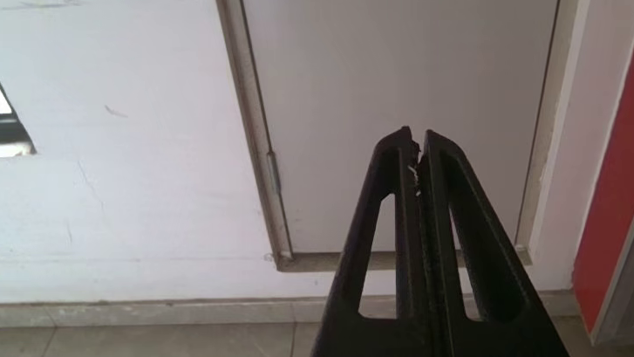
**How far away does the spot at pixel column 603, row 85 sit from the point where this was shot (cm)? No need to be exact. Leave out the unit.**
92

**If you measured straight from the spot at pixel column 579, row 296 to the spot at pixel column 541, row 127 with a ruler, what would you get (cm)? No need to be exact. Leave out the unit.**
40

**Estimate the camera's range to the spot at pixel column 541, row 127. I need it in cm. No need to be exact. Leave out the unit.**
103

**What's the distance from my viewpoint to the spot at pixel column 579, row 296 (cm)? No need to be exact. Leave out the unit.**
117

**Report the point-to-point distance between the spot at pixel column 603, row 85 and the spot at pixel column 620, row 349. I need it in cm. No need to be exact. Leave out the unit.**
66

